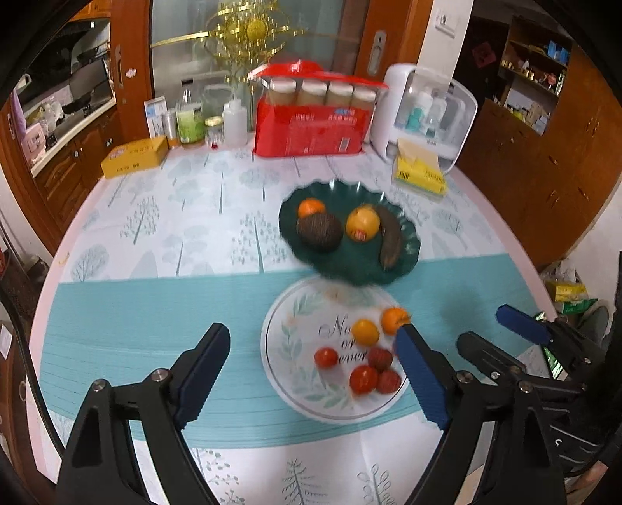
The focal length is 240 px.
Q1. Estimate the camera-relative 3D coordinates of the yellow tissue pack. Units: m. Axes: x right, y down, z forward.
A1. (0.260, -0.214, 0.491)

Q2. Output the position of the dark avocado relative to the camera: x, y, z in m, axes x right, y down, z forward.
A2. (0.013, -0.043, 0.326)

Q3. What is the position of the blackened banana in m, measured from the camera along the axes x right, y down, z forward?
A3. (0.130, -0.041, 0.367)

